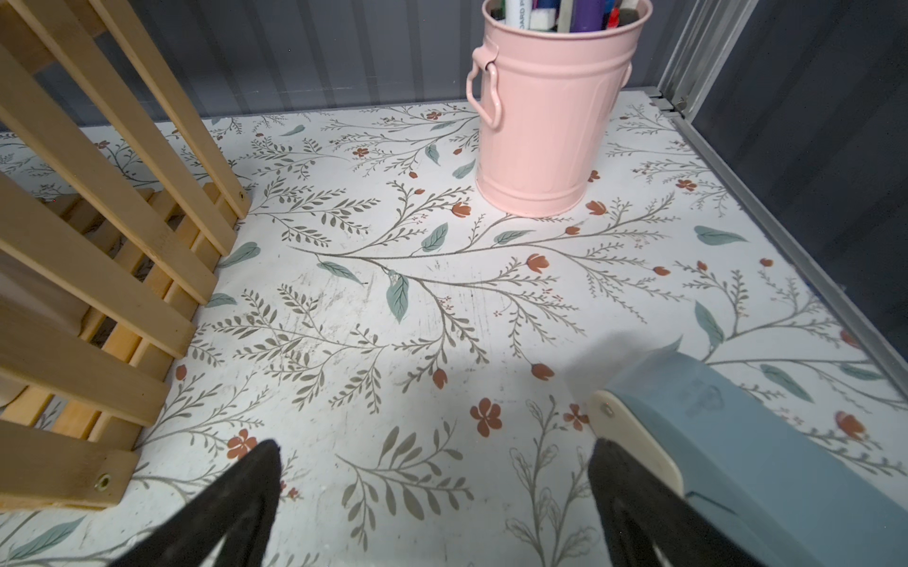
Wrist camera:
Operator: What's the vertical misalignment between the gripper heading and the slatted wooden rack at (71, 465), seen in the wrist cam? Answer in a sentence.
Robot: Nudge it 0.041 m down.
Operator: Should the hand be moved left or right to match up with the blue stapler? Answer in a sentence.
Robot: That's right.
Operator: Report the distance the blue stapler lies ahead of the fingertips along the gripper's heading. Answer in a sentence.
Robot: It's 0.014 m.
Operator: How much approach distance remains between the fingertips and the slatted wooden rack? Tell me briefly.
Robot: Approx. 0.026 m.
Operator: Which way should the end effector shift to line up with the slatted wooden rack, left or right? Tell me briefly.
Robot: Left!
